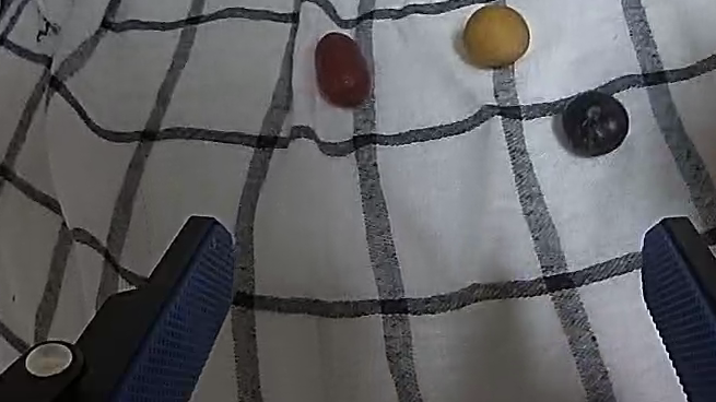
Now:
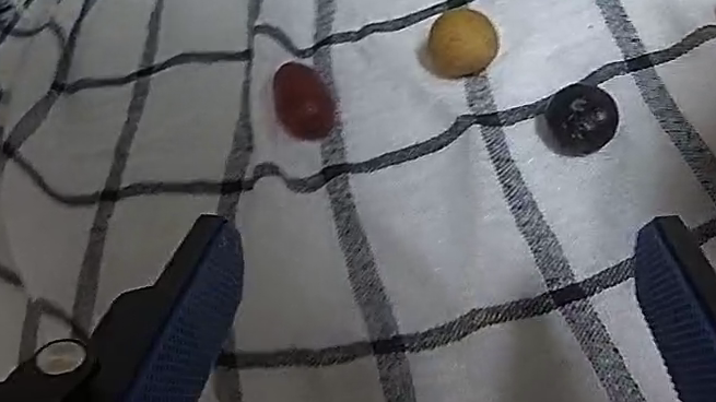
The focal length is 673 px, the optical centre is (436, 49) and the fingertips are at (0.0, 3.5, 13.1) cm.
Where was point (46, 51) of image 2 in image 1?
out of view
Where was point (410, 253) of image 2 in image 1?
[423, 226]
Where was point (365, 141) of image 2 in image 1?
[395, 116]
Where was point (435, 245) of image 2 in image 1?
[447, 221]
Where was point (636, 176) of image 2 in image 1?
[636, 184]
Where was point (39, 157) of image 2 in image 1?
[84, 91]
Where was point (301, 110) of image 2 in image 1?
[339, 80]
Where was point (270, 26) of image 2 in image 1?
out of view
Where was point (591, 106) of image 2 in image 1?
[604, 115]
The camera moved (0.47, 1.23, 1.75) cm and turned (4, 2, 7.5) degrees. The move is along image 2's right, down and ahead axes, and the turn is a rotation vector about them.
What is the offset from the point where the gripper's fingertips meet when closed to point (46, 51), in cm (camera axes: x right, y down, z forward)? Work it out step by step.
Same point in image 1: out of view, so can't triangulate
Depth by eye ~ 26.6 cm
Right of the camera ~ -17.5 cm
Down from the camera ~ 0.1 cm
From the fingertips = (right, down, depth) - fingertips = (-17.5, 0.1, 26.6) - (0.0, 3.5, 13.1) = (-17.5, -3.4, 13.5) cm
If I closed now, would that point be between the fingertips? no
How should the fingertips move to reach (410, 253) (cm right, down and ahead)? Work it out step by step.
Same point in image 1: (423, 226)
Lens distortion: too large to triangulate
Depth by eye ~ 18.5 cm
Right of the camera ~ -0.7 cm
Down from the camera ~ 5.8 cm
From the fingertips = (right, down, depth) - fingertips = (-0.7, 5.8, 18.5) - (0.0, 3.5, 13.1) = (-0.7, 2.3, 5.4) cm
If I closed now, would that point be between the fingertips? no
